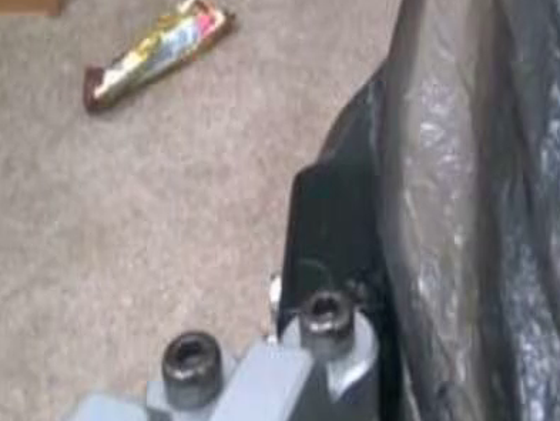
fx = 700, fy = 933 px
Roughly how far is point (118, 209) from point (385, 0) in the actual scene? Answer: 420 millimetres
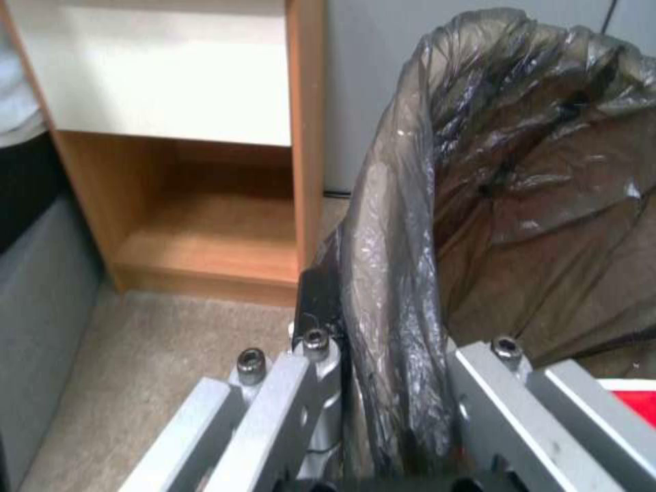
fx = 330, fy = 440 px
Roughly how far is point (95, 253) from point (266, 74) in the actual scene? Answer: 494 millimetres
